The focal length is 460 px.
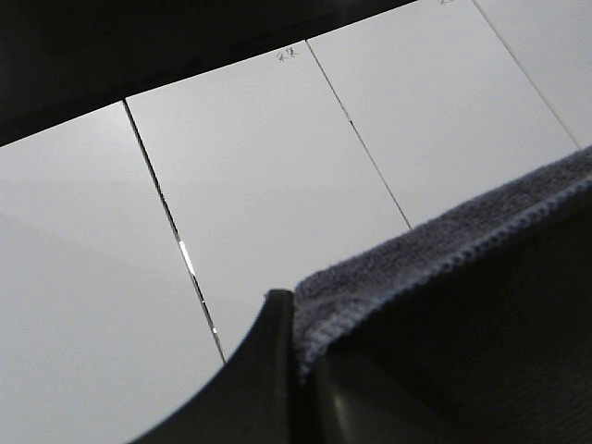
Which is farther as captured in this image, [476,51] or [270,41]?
[270,41]

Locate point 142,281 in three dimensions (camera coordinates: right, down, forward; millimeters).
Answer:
(-260, 137, 788)

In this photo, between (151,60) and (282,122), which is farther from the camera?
(151,60)

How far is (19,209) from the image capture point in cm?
81.3

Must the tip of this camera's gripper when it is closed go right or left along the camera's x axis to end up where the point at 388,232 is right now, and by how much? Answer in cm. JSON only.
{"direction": "right", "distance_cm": 17.6}

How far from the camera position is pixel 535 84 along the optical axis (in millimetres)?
988

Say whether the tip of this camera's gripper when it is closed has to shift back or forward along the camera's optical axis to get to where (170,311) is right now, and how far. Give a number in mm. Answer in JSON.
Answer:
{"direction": "forward", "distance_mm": 655}

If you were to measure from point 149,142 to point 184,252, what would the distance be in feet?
0.747

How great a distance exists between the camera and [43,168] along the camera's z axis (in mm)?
840

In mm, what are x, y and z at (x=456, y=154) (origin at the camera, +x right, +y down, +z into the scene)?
(325, -94, 918)

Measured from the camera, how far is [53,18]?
7.100ft

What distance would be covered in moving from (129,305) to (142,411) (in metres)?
0.167

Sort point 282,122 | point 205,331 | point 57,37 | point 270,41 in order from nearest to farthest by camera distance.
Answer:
point 205,331 < point 282,122 < point 57,37 < point 270,41

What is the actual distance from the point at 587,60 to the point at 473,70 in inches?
10.68

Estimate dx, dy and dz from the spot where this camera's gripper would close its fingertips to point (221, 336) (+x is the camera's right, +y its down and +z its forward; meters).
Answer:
(-0.122, 0.195, 0.650)

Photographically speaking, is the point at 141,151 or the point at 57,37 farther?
the point at 57,37

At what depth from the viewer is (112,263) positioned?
794 mm

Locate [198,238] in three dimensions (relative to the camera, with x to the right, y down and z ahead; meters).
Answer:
(-0.172, 0.065, 0.821)

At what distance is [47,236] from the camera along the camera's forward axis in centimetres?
80.1

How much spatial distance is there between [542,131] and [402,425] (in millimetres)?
1033

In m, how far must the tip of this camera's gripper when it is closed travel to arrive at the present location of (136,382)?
0.713

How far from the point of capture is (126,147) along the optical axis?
86.5 cm

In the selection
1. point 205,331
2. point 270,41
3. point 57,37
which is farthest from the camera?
point 270,41

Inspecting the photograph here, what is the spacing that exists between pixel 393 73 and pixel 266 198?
0.389m

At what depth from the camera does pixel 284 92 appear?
3.060 feet

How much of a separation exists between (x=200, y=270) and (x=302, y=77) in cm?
44.5

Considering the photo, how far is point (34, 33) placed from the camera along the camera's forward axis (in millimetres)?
2168
